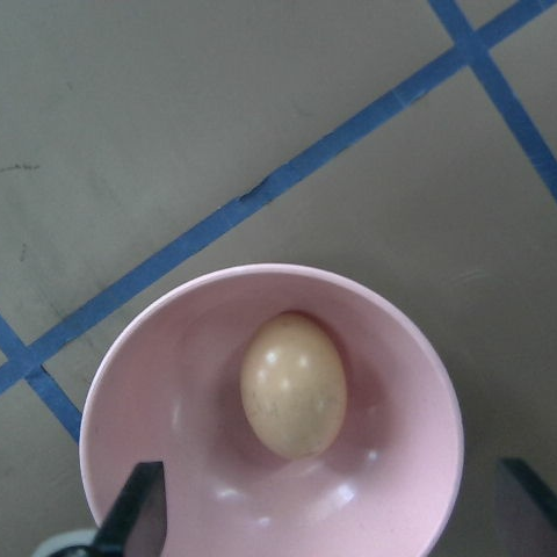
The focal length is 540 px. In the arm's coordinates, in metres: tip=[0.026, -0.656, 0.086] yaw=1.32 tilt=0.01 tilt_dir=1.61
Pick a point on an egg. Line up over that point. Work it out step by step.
Egg: pixel (293, 377)
Spot straight below the gripper: (314, 416)
Error right in the image ~ -0.008 m
Error up in the image ~ 0.015 m
Image right, in the arm's axes = (cos(yaw), sin(yaw)) = (cos(1.32), sin(1.32)) = (0.248, 0.969)
Image up, in the arm's axes = (-sin(yaw), cos(yaw)) = (-0.969, 0.248)
Move = error right * image right + error up * image up = -0.008 * (0.248, 0.969) + 0.015 * (-0.969, 0.248) = (-0.017, -0.004) m
Goal = tip + move = (0.026, -0.656) + (-0.017, -0.004) = (0.009, -0.660) m
Length of the move = sqrt((-0.017)**2 + (-0.004)**2) = 0.017 m
Lined up before moving (within 0.02 m)? 0.017 < 0.02, so yes
